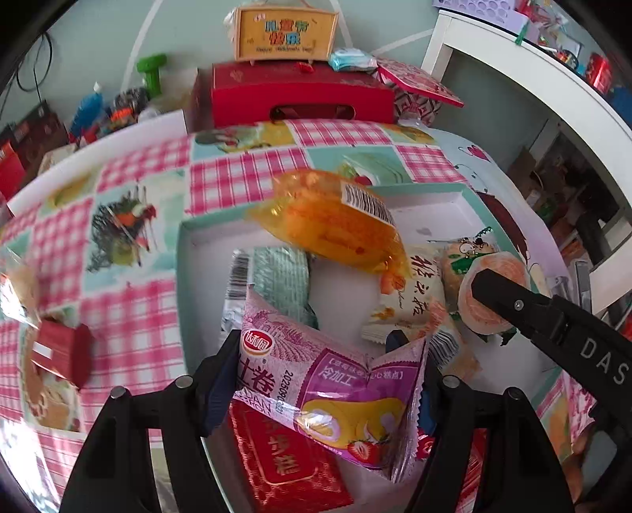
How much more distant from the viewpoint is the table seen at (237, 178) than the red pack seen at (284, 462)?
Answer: 109 millimeters
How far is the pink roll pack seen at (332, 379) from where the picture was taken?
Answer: 83 millimeters
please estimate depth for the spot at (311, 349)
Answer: 93 millimeters
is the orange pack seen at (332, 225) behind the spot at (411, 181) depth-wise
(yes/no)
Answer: No
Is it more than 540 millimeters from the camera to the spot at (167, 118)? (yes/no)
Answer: No
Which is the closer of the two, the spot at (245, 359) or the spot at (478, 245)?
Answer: The spot at (245, 359)
